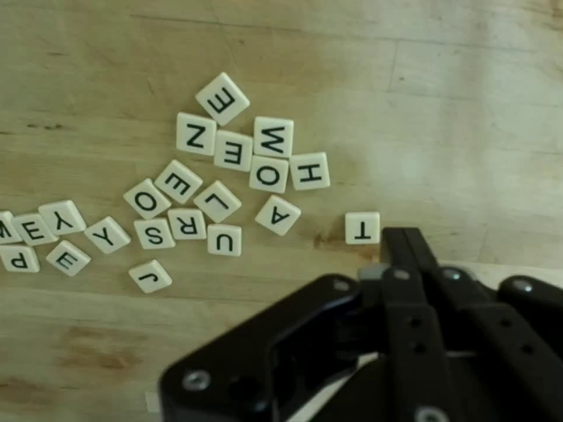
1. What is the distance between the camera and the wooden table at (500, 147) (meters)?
About 0.203 m.
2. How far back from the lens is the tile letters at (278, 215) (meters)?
About 0.234 m.
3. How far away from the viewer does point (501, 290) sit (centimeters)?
About 11.6 cm.
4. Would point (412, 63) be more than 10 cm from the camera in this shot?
Yep.
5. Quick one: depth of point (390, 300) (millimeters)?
About 107 mm.
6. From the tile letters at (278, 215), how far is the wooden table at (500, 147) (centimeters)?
About 11.8 cm.
